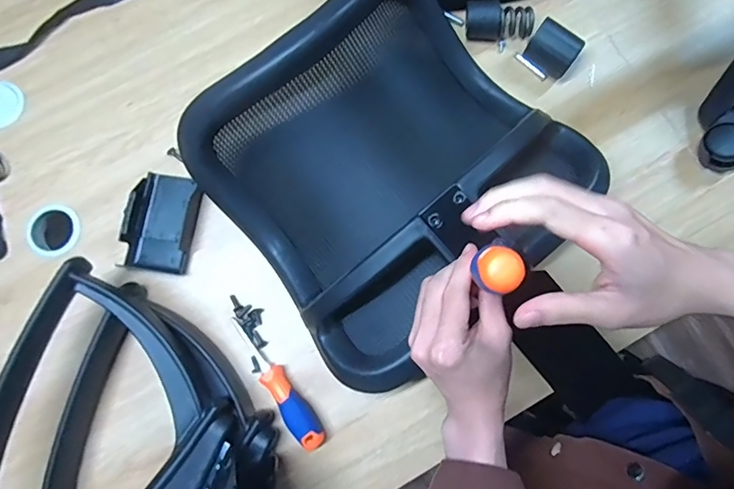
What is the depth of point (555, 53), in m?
0.59
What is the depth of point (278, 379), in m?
0.54
